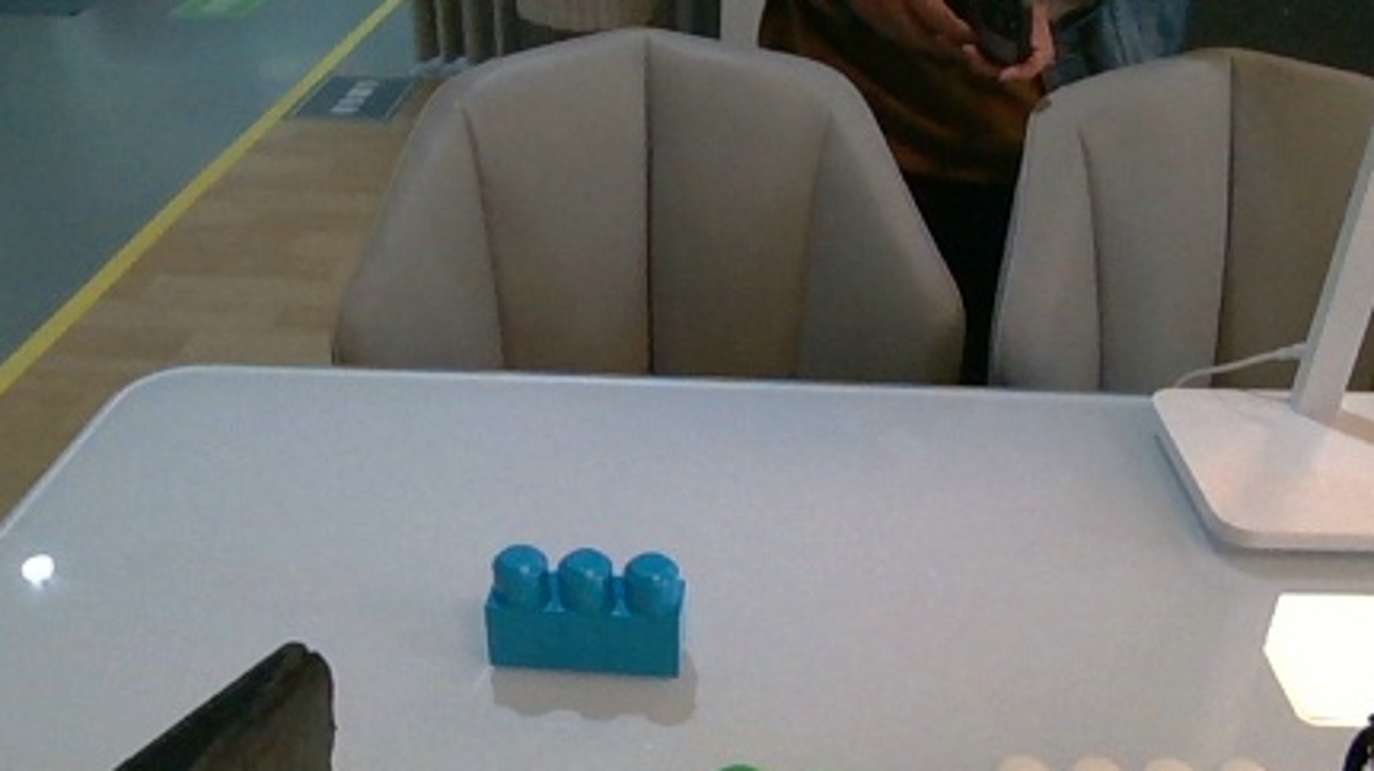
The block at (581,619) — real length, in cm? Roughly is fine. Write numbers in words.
Nine centimetres

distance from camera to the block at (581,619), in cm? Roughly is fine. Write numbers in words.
Sixty-two centimetres

